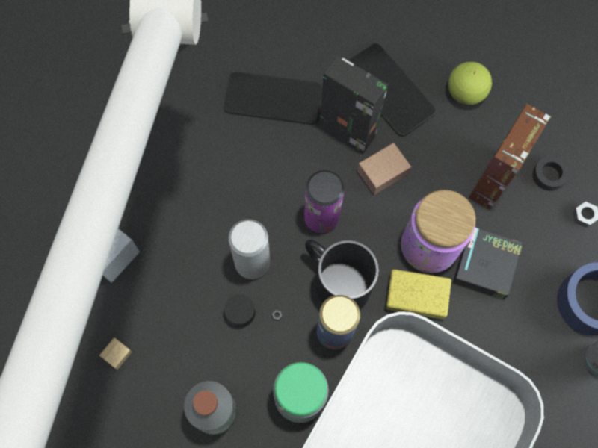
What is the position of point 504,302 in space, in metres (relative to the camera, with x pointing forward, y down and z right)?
(1.185, 0.116, 0.307)

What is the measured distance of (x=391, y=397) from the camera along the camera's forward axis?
1138mm

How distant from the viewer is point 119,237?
1142mm

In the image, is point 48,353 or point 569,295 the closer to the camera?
point 48,353

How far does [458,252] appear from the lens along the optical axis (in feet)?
3.656

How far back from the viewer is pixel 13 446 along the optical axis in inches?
20.35

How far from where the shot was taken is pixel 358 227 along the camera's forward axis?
1.219 metres

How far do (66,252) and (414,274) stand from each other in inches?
26.03

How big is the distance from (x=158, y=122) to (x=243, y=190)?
0.589 ft

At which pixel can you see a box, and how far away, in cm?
(510, 156), 107.9 cm

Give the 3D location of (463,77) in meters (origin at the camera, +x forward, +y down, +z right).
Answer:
(1.235, -0.228, 0.256)

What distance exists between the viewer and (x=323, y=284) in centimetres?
108.7

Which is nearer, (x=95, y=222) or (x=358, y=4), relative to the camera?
(x=95, y=222)

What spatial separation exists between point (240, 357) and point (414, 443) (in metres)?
0.276

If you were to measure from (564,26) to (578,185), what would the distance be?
11.22 inches

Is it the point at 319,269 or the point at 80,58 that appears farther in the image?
the point at 80,58

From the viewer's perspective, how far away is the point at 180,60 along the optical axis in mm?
1305

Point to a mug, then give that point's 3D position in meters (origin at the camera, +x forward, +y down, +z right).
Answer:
(344, 270), at (1.194, 0.070, 0.069)

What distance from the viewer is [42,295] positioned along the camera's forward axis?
584 millimetres
